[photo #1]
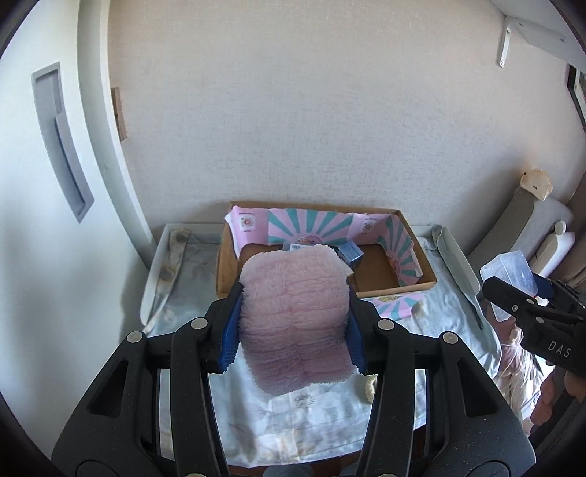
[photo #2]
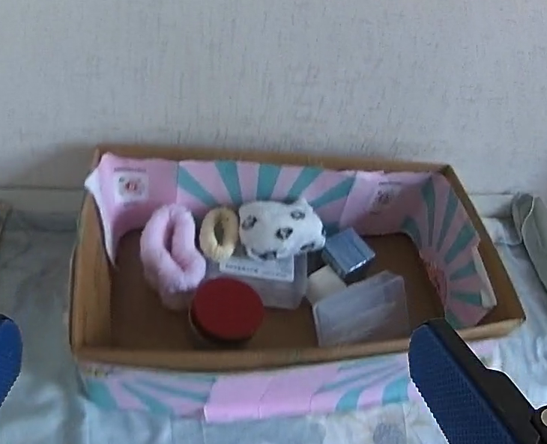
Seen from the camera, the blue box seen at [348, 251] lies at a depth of 419 millimeters.
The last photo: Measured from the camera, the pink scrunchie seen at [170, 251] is 369 millimeters away.
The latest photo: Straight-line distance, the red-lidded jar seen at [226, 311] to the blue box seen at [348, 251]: 137 millimeters.
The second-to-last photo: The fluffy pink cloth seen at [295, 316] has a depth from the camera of 95 millimeters.
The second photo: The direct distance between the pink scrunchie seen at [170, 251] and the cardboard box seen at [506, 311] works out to 285 millimeters.
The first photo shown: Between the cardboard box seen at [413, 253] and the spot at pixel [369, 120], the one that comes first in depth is the spot at pixel [369, 120].
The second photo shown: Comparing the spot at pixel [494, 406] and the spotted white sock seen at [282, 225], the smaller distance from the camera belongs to the spot at pixel [494, 406].
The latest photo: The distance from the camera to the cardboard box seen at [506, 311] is 344 millimeters.
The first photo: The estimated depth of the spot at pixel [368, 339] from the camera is 71 millimeters.
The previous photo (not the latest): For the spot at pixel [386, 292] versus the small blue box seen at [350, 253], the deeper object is the small blue box seen at [350, 253].
